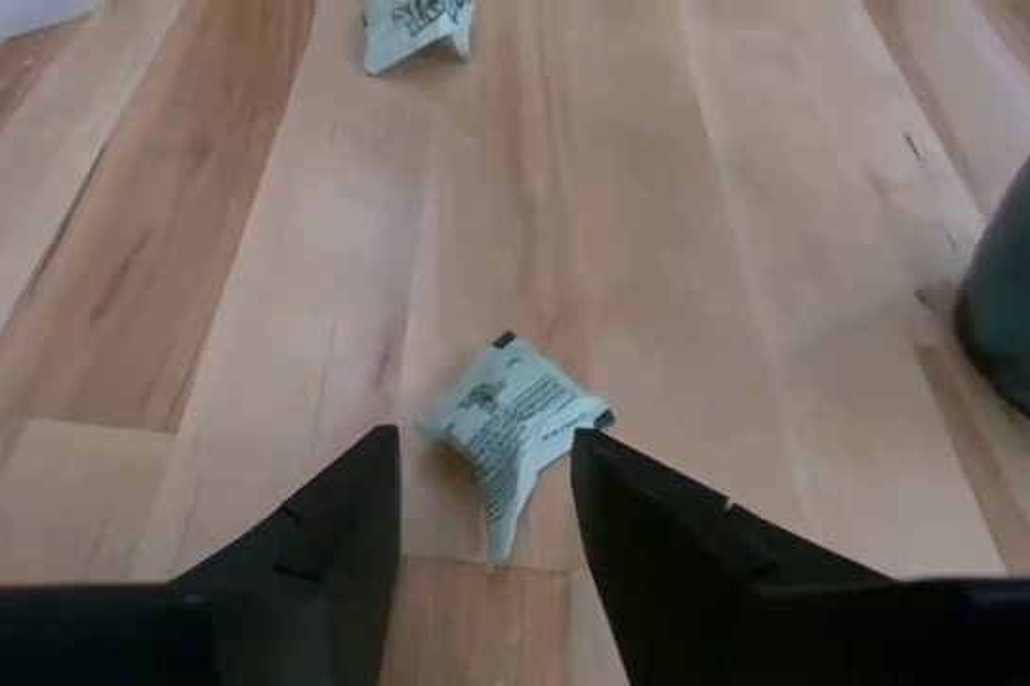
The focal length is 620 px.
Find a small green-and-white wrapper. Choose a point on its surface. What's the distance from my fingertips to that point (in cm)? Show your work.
Where the fingertips would meet: at (497, 451), depth ≈ 10.9 cm
Small green-and-white wrapper: at (508, 416), depth ≈ 13.0 cm
Ahead = object depth - fingertip depth = 13.0 - 10.9 = 2.1 cm
Right of the fingertips ≈ 0.4 cm
Down from the fingertips ≈ -0.4 cm
Distance = √(ahead² + right² + down²) = √(2.1² + 0.4² + (-0.4)²) = 2.2 cm
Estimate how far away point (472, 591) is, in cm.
11.7
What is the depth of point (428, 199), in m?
0.172
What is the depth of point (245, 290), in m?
0.148
